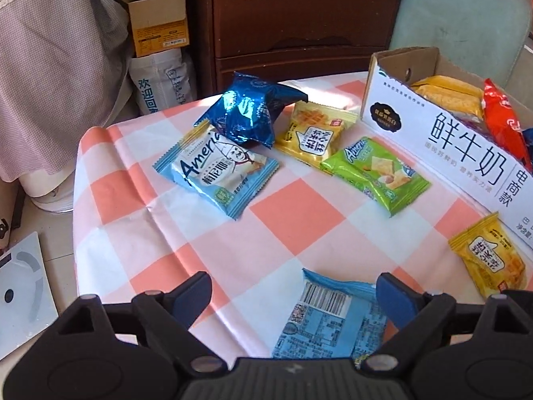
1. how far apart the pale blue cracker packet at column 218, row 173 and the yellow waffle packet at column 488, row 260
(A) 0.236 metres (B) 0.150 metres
A
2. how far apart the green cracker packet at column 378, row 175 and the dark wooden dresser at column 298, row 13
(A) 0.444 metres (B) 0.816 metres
A
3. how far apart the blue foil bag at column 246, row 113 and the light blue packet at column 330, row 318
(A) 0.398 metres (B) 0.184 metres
B
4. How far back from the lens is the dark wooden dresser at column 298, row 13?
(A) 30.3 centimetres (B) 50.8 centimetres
B
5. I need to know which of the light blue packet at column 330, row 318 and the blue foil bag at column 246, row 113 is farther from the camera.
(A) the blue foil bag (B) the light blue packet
A
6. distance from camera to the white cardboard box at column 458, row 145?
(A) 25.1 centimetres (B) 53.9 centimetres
A
